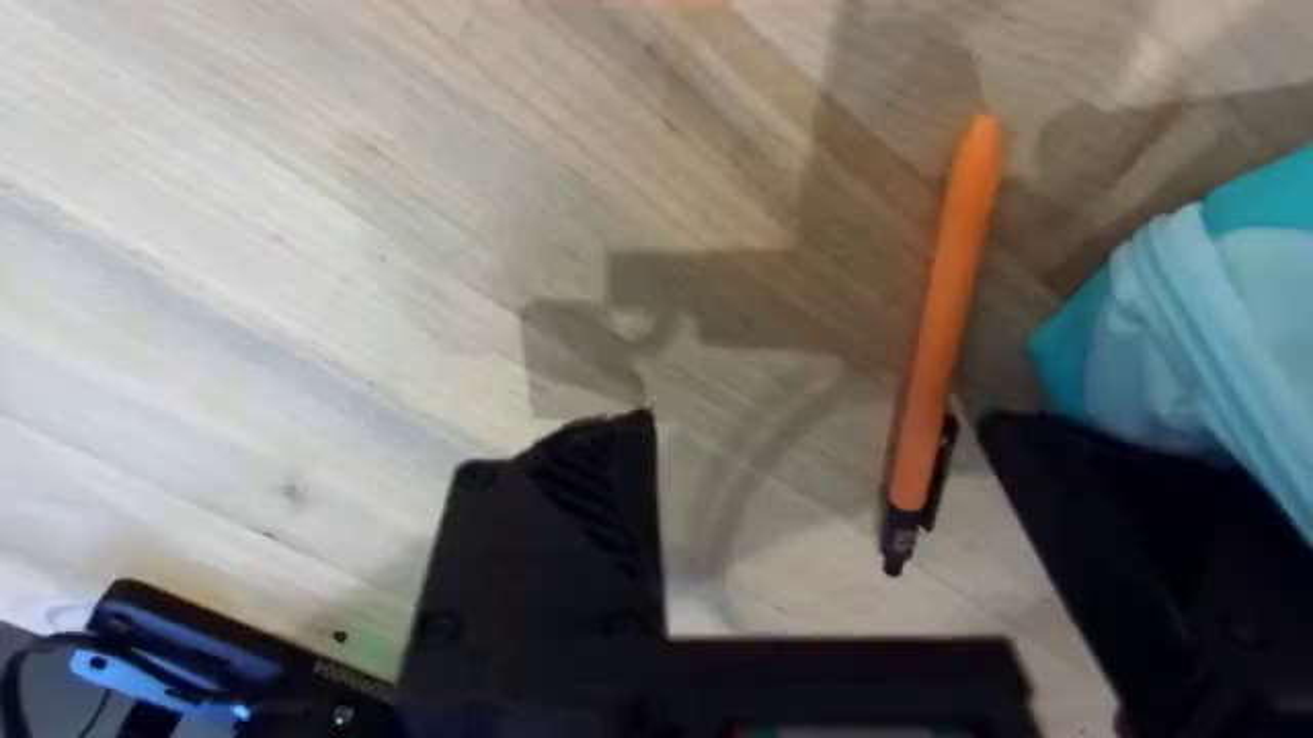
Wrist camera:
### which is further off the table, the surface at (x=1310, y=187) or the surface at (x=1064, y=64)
The surface at (x=1310, y=187).

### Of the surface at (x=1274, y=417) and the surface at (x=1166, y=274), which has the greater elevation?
The surface at (x=1274, y=417).

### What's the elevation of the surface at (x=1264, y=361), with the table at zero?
2.1 in.

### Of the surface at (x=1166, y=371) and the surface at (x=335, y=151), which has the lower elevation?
The surface at (x=335, y=151).

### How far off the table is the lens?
6.4 in.

